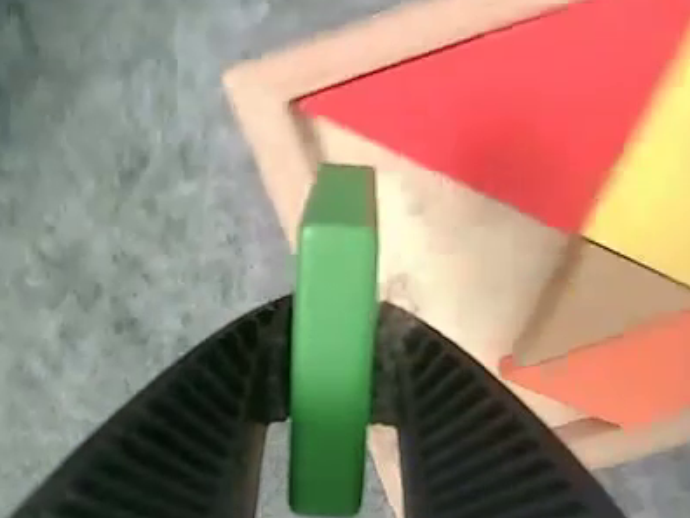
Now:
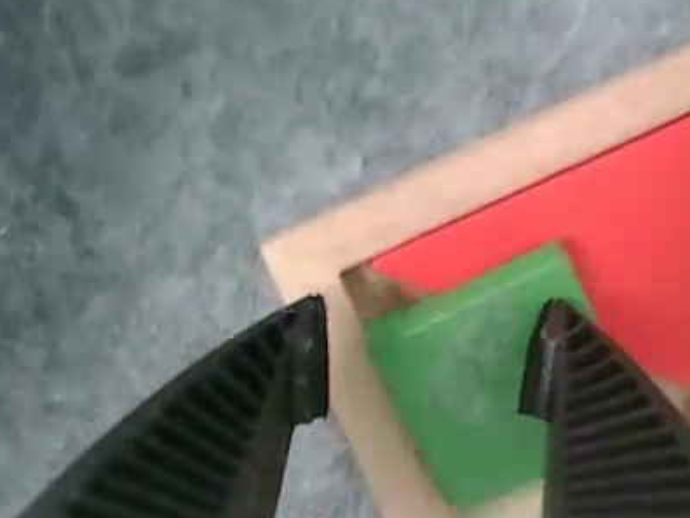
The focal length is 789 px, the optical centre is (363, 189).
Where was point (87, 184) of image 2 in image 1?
out of view
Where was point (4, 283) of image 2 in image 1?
out of view
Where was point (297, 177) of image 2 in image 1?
[212, 12]
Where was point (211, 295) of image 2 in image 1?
[135, 100]
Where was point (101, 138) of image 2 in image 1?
out of view
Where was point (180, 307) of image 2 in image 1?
[109, 107]
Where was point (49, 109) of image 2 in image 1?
out of view
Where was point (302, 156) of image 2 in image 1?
out of view
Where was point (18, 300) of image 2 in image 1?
out of view
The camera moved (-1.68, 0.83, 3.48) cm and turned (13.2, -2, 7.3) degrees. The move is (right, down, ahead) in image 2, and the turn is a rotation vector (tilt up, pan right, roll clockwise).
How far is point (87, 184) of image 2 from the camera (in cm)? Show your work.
In image 1: out of view, so can't triangulate
Depth by eye ≈ 14.0 cm
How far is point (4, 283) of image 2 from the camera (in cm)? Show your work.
In image 1: out of view, so can't triangulate
Depth by eye ≈ 14.1 cm
